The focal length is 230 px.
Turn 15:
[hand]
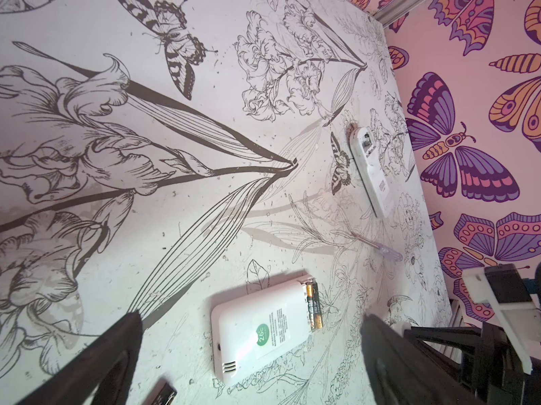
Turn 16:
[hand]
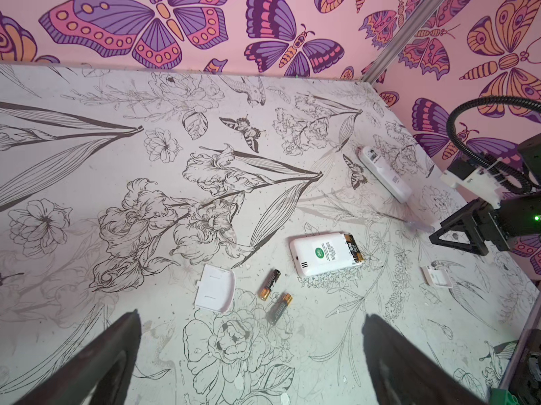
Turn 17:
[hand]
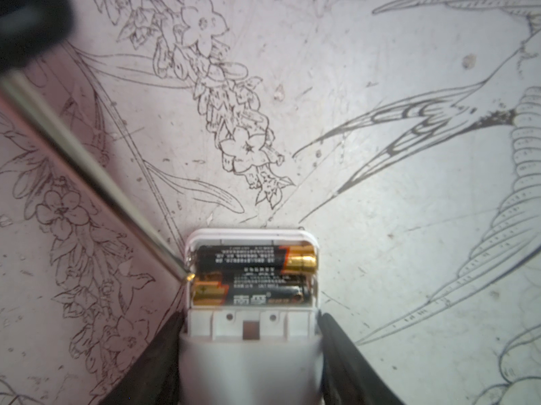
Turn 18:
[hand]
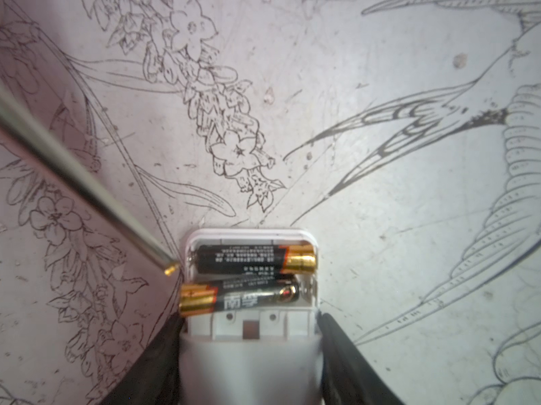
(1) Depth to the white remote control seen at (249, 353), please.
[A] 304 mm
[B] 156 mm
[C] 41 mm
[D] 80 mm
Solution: D
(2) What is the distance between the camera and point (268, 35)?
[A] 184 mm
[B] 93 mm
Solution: B
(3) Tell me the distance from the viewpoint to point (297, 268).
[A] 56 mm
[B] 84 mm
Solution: B
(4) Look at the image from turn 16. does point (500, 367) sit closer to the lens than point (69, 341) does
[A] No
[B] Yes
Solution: A
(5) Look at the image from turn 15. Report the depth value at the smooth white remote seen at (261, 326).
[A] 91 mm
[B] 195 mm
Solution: B
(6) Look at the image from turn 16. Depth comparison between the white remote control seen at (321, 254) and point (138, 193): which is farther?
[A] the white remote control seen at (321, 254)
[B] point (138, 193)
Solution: A
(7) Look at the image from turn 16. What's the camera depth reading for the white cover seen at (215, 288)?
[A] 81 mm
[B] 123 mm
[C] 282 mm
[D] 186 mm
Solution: C
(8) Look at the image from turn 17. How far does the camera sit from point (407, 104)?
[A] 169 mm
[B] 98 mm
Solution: B
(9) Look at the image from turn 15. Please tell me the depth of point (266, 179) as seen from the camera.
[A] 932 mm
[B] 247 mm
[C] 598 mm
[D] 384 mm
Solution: B
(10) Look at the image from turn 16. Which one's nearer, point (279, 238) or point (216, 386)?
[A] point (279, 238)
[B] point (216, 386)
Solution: B
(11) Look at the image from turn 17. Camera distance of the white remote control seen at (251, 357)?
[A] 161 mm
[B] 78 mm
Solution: B
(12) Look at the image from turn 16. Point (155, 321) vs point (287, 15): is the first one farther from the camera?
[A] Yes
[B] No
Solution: B
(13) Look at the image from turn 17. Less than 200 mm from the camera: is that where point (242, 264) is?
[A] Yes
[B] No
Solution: A
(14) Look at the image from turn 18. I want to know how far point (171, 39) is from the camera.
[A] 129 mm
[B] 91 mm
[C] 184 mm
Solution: B
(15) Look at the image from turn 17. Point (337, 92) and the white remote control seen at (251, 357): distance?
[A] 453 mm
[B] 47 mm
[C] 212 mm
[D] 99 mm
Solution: D
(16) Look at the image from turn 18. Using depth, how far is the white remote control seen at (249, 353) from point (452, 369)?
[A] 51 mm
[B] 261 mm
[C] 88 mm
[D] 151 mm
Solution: C
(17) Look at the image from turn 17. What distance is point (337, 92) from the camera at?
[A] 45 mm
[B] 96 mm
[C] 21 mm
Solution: B
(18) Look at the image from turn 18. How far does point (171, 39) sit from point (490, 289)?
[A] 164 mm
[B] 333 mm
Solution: A
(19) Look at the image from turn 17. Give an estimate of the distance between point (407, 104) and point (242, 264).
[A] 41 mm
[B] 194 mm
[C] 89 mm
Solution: C
